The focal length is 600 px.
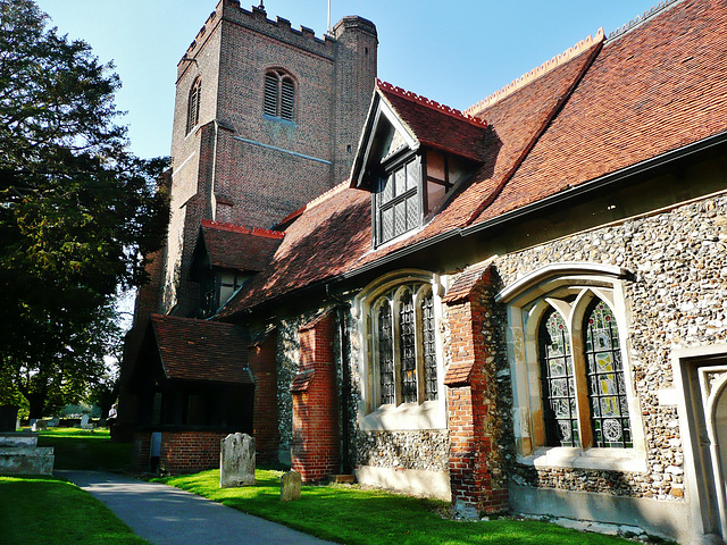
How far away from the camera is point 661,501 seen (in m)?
7.41

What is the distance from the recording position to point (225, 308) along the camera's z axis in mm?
19359

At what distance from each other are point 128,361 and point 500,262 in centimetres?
1781

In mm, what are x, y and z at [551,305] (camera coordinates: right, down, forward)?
(2999, 535, 9539)

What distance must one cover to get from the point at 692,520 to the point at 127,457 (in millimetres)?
18636

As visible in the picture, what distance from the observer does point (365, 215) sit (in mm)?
16688

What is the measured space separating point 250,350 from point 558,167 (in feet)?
32.3

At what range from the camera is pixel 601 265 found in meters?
8.52

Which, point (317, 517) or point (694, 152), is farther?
point (317, 517)

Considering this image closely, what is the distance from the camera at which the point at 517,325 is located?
9.85 metres

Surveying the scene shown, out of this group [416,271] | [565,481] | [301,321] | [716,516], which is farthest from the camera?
[301,321]

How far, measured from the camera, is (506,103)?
1496 cm

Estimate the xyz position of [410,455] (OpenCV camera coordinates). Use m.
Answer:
(0.89, 3.46, 11.29)

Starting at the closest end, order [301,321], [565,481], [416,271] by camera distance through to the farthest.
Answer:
1. [565,481]
2. [416,271]
3. [301,321]

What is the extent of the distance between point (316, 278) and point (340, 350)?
1.94m

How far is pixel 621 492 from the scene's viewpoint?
786cm

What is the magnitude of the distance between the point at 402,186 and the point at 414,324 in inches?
124

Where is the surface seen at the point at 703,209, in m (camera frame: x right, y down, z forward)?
(4.36, -0.81, 7.66)

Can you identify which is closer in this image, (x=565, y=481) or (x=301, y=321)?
(x=565, y=481)

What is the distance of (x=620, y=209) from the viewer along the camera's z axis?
853cm

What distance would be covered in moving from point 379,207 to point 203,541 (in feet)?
26.8

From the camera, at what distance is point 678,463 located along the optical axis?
7.32 metres

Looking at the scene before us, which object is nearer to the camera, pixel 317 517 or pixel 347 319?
pixel 317 517
